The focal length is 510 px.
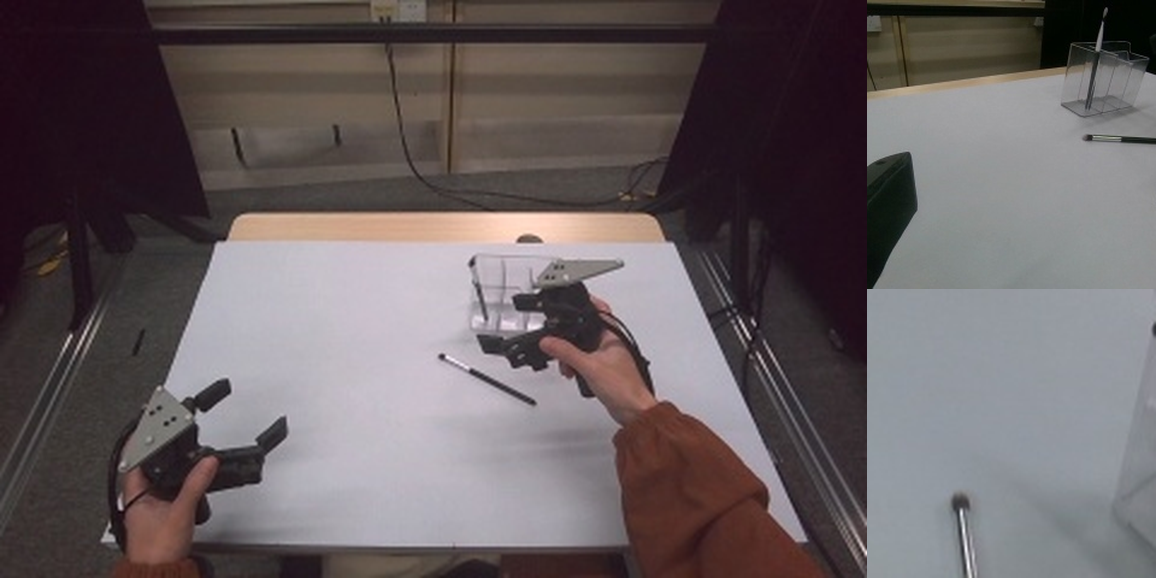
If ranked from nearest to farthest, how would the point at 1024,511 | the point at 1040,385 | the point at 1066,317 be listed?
the point at 1024,511
the point at 1040,385
the point at 1066,317

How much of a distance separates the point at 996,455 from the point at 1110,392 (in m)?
0.072

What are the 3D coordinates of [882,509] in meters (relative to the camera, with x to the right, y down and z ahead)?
(-0.061, 0.035, 0.231)

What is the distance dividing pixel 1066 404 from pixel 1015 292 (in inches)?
4.03

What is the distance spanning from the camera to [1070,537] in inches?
8.74

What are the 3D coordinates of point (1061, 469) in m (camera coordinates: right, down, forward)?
(0.023, 0.017, 0.244)

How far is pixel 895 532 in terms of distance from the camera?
22.3cm

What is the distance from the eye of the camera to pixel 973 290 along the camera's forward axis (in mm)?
337

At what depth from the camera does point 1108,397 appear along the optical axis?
0.273 meters

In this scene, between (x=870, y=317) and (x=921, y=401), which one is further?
(x=870, y=317)

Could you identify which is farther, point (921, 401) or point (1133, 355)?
point (1133, 355)

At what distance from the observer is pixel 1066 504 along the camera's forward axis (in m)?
0.232

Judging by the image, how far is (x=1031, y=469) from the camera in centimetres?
24.4

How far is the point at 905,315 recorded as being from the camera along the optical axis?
0.321 meters

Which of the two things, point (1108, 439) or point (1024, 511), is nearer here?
point (1024, 511)

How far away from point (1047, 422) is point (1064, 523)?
5.8 cm

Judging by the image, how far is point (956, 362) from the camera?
29.3 centimetres

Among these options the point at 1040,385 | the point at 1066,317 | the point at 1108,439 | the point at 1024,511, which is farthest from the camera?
the point at 1066,317

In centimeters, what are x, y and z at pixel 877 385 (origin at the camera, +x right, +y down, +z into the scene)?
(-7.7, -2.7, 28.2)

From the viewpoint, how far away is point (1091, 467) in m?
0.245

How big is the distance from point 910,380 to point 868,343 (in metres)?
0.045

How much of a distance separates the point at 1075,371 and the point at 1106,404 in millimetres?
28
